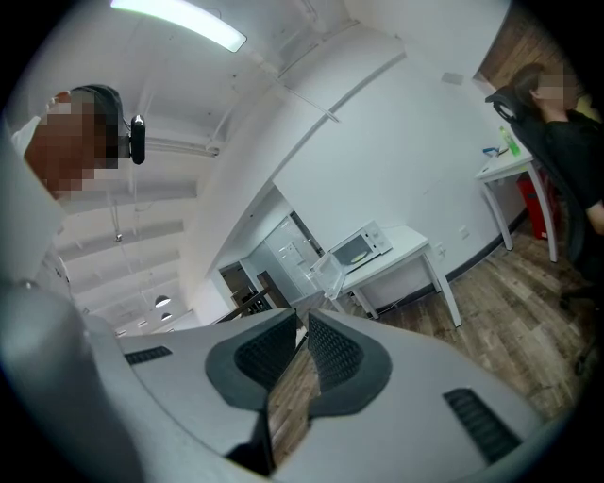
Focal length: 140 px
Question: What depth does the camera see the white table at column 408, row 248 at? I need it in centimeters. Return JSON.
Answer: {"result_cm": 75}

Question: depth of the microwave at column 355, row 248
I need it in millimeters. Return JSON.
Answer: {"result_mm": 1108}

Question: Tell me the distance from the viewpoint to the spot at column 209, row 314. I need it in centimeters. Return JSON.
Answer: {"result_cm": 451}

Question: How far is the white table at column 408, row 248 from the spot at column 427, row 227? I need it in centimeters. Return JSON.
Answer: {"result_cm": 62}

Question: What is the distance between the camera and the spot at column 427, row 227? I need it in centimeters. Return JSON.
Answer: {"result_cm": 106}

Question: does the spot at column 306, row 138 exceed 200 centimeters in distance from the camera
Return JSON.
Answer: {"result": false}

